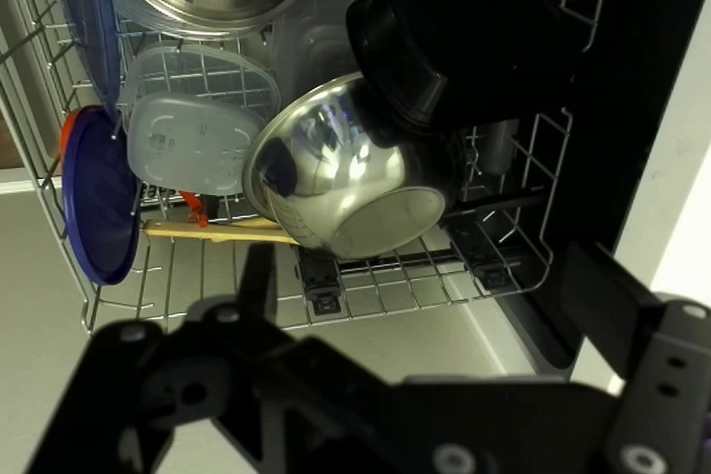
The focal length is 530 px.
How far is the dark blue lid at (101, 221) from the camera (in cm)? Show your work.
Physical size ≈ 18.0 cm
Edges: (99, 107), (103, 284)
Apparent size = sqrt((103 - 99)^2 + (284 - 107)^2) = 177 px
Depth = focal length * physical size / apparent size = 530 * 18.0 / 177 = 53.9 cm
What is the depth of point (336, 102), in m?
0.52
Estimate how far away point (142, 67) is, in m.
0.53
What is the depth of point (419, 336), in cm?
75.2
